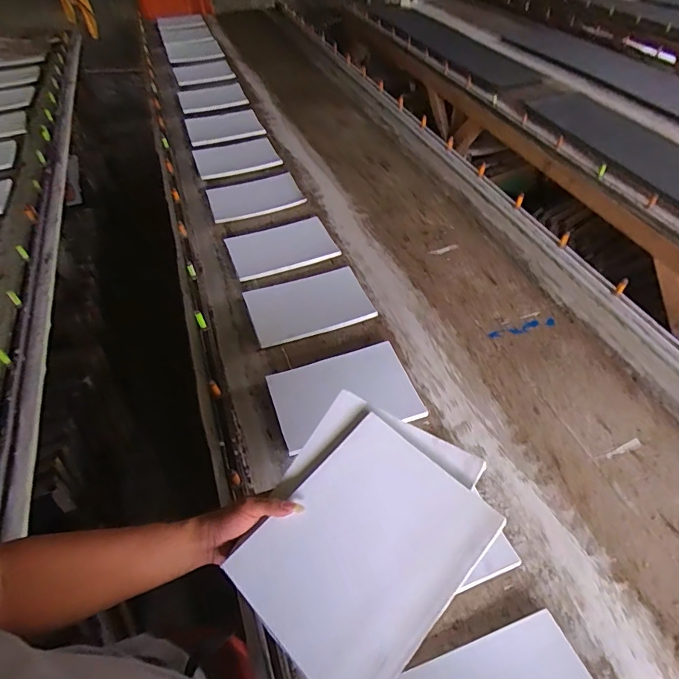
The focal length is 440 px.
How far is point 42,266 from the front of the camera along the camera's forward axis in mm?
1060

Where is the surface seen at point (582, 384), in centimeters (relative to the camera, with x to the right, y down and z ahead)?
(46.8, 8.7, 85.7)

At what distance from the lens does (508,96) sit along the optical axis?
170.5cm

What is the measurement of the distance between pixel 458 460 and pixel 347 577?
0.647 feet

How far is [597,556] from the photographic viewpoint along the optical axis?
2.172ft

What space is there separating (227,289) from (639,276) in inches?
54.07

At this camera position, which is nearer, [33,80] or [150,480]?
[150,480]

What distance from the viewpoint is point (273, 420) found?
813mm

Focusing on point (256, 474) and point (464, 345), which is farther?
point (464, 345)

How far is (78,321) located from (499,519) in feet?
4.257

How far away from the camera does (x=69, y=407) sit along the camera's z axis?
1296 millimetres

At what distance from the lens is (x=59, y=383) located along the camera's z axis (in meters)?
1.318

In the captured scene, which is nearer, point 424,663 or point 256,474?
point 424,663

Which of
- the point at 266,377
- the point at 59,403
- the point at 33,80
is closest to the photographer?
the point at 266,377

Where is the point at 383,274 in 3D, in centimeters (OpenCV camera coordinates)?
(10.5, -15.7, 107.2)

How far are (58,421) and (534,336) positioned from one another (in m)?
1.278

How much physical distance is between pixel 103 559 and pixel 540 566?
586 millimetres

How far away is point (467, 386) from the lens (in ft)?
2.831

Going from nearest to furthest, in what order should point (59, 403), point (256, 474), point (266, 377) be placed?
point (256, 474) → point (266, 377) → point (59, 403)

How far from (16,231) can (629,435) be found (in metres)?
1.439

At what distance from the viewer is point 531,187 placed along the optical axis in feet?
6.585

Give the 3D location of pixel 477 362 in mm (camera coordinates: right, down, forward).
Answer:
(280, 47, 900)

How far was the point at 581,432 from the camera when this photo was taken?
2.606ft
